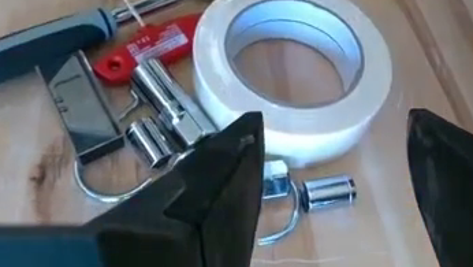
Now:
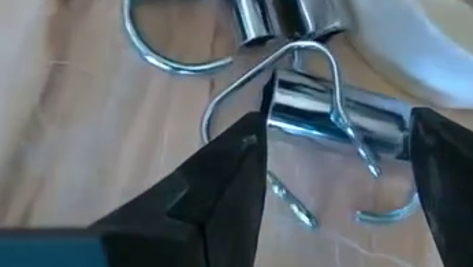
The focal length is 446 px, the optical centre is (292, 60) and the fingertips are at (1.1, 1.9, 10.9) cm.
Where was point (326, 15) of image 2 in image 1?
[195, 130]
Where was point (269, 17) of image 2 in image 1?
[162, 145]
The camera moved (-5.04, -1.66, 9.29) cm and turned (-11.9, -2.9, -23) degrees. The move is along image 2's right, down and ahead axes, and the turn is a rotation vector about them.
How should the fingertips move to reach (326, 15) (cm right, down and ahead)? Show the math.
Same point in image 1: (195, 130)
Lens distortion: small
With the camera's turn undone = (195, 130) rotated by (11.9, 2.9, 23) degrees = (217, 1)
Parallax in x = 217 - 326 = -109 px
Pixels from centre = 217 - 292 = -75 px
Depth = (focal length · move right - pixels from centre · move ahead) / parallax = (446 · (-5.04) - (-75) · 9.29) / (-109) = (-2247.84 - (-696.75)) / (-109) = -1551.09 / (-109) = 14.2 cm
Right of the camera = (x - centre x) · depth / focal length = (326 - 292) · 14.2 / 446 = 1.1 cm
Down from the camera = (y - centre y) · depth / focal length = (15 - 60) · 14.2 / 446 = -1.4 cm
Offset = (right, down, depth) - fingertips = (1.1, -1.4, 14.2) - (1.1, 1.9, 10.9) = (0.0, -3.3, 3.3) cm
Would closing now pinch that exact spot? no
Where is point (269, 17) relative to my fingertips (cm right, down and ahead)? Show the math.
Same point in image 1: (162, 145)
Lens distortion: small
With the camera's turn undone = (162, 145) rotated by (11.9, 2.9, 23) degrees = (182, 2)
Parallax in x = 182 - 269 = -87 px
Pixels from centre = 182 - 292 = -110 px
Depth = (focal length · move right - pixels from centre · move ahead) / parallax = (446 · (-5.04) - (-110) · 9.29) / (-87) = (-2247.84 - (-1021.9)) / (-87) = -1225.94 / (-87) = 14.1 cm
Right of the camera = (x - centre x) · depth / focal length = (269 - 292) · 14.1 / 446 = -0.7 cm
Down from the camera = (y - centre y) · depth / focal length = (17 - 60) · 14.1 / 446 = -1.4 cm
Offset = (right, down, depth) - fingertips = (-0.7, -1.4, 14.1) - (1.1, 1.9, 10.9) = (-1.8, -3.3, 3.2) cm
Would closing now pinch that exact spot? no
